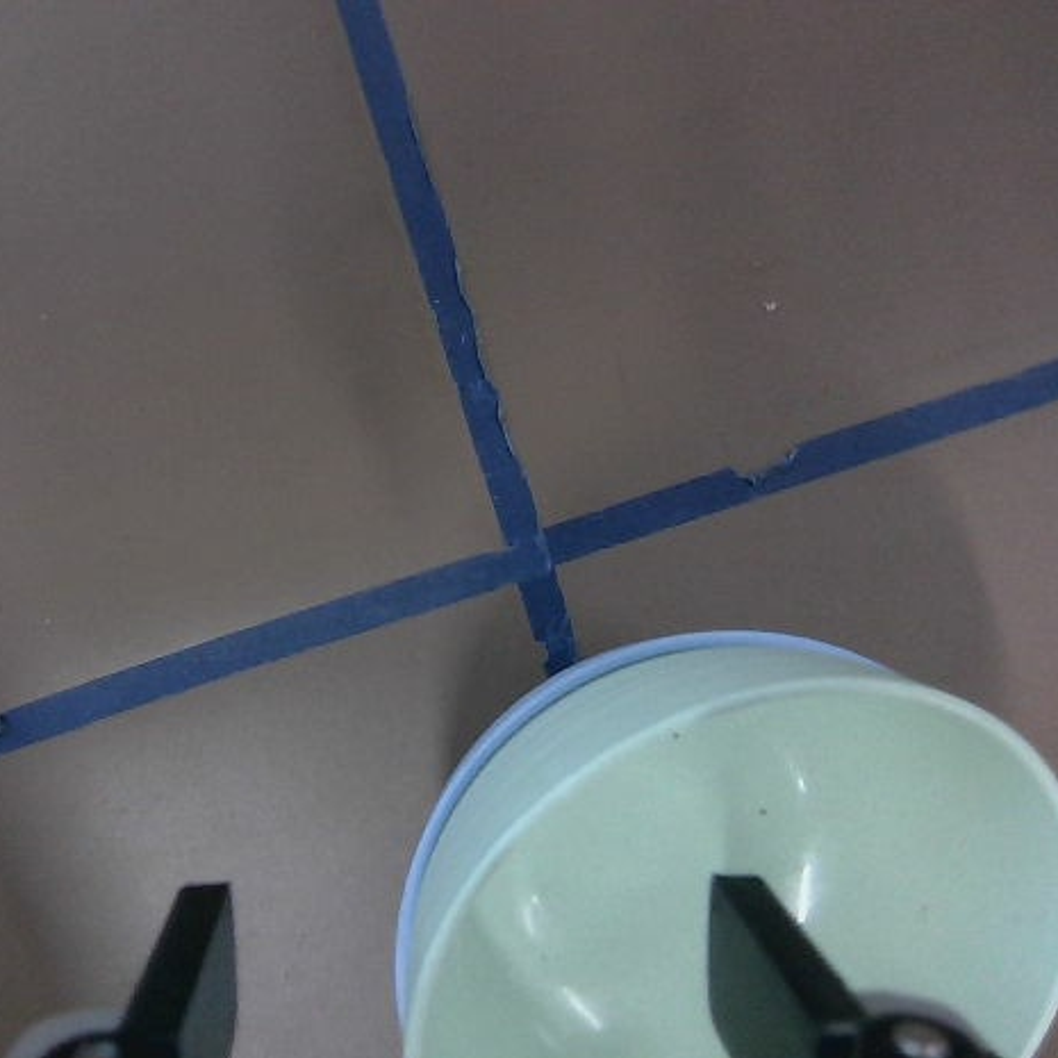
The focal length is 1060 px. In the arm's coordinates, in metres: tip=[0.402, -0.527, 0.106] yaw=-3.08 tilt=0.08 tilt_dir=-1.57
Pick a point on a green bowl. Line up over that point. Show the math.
Green bowl: pixel (902, 820)
Going straight down, the gripper lands at: (444, 806)
Error right in the image ≈ 0.102 m
Error up in the image ≈ -0.007 m
Image right, in the arm's axes = (cos(yaw), sin(yaw)) = (cos(-3.08), sin(-3.08)) = (-0.998, -0.062)
Image up, in the arm's axes = (-sin(yaw), cos(yaw)) = (0.062, -0.998)
Move = error right · image right + error up · image up = 0.102 · (-0.998, -0.062) + (-0.007) · (0.062, -0.998) = (-0.102, 0.001) m
Target = tip + move = (0.402, -0.527) + (-0.102, 0.001) = (0.300, -0.526) m
Distance to move = √((-0.102)² + 0.001²) = 0.102 m
Already lined up (within 0.02 m)? 0.102 ≥ 0.02, so no
